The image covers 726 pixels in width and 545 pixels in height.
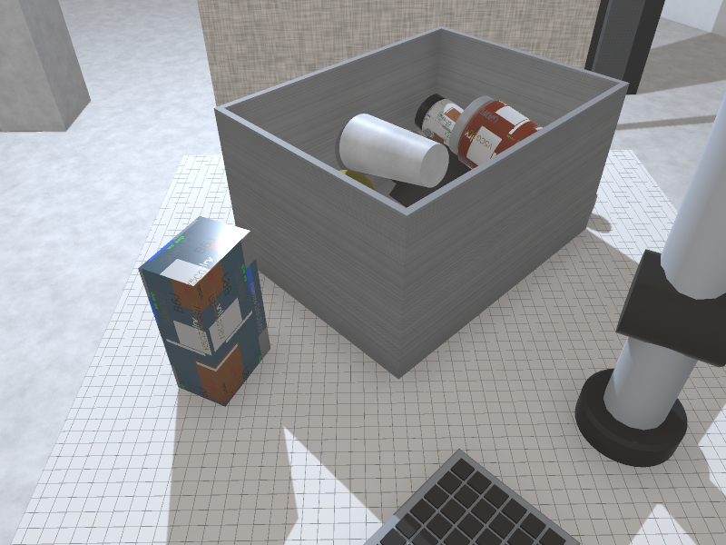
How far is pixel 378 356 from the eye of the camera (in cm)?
65.2

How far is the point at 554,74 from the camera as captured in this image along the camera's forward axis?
0.768 meters

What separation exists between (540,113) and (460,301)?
324 millimetres

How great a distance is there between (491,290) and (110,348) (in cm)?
45.9

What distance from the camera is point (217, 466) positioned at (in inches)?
22.22

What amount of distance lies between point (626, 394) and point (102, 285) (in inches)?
63.72

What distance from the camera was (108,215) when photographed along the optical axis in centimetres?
205.7

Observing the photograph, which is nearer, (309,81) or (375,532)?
(375,532)

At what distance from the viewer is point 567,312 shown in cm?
72.2

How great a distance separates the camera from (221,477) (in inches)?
21.87

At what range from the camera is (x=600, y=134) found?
723mm

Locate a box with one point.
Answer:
[209, 307]

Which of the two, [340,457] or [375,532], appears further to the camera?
[340,457]

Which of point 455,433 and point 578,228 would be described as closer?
point 455,433

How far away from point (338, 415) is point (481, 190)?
273 mm

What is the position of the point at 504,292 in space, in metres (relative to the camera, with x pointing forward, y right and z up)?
(0.743, 0.180, -0.025)

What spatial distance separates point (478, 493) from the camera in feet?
1.726

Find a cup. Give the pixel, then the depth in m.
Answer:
[392,152], 0.627 m

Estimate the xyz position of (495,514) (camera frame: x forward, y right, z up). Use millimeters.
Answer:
(511, 116, -213)
